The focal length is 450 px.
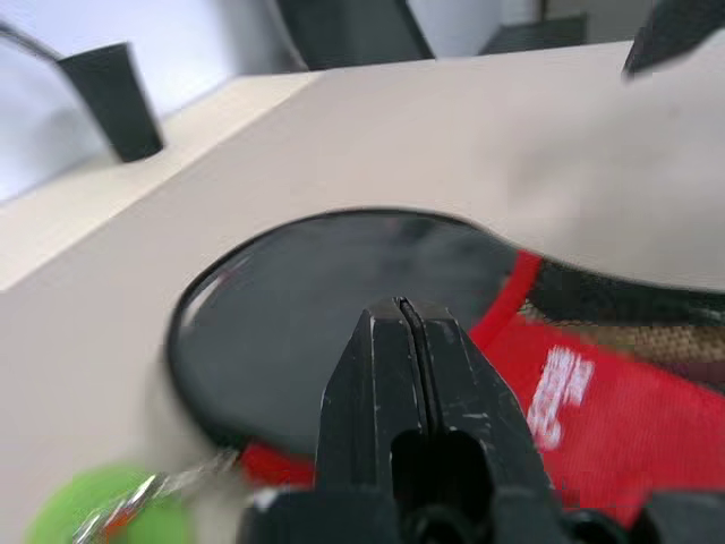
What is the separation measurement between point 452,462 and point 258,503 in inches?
1.08

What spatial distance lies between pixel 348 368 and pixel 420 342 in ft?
0.042

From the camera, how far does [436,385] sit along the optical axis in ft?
0.217

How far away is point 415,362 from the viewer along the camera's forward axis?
7.0 cm

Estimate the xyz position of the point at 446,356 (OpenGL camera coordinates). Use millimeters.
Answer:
(13, -13, -72)

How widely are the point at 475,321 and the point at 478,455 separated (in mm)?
138

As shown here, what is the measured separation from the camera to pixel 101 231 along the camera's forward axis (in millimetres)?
443

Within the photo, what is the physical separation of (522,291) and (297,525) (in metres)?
0.169

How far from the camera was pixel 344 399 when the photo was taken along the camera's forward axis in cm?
6.8

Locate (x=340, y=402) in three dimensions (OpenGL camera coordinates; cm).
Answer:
(-0.4, -2.0, -6.8)

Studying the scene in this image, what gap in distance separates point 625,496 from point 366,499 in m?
0.124

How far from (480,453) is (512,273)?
0.161 m

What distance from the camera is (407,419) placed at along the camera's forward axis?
6.1cm

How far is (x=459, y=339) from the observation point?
2.99 inches

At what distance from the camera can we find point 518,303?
0.630ft

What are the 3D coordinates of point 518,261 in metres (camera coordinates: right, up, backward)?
(0.074, 0.005, -0.216)

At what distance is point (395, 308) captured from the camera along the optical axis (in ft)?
0.272

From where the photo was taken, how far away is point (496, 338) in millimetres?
178
